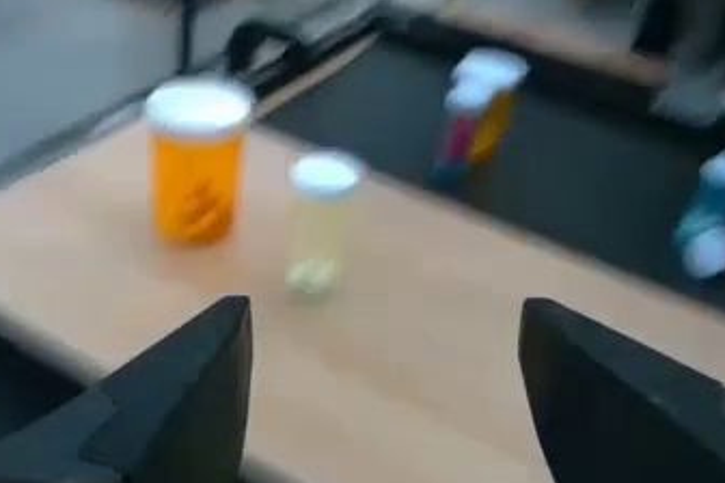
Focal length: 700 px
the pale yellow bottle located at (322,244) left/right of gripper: Left.
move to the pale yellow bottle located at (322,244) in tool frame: 1.3 cm to the left; 8.6 cm down; 23.4 cm forward.
